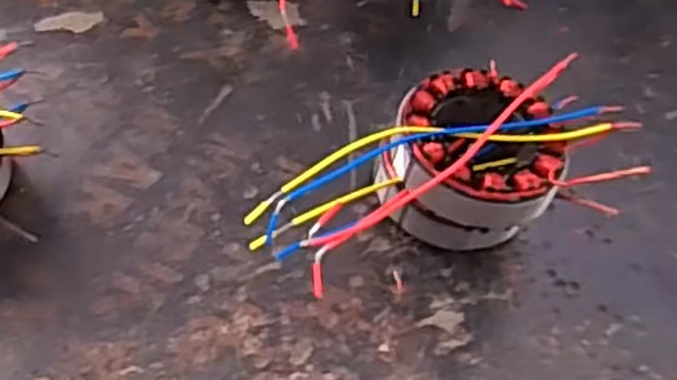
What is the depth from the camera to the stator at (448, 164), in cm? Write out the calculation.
Opposite edges: (282, 258), (603, 105)
Actual span across the view ≈ 19.2 cm
Apparent span = √((603 - 282)² + (258 - 105)²) = 356 px
Focal length ≈ 800 px
Depth = focal length · actual span / apparent span = 800 · 19.2 / 356 = 43.1 cm
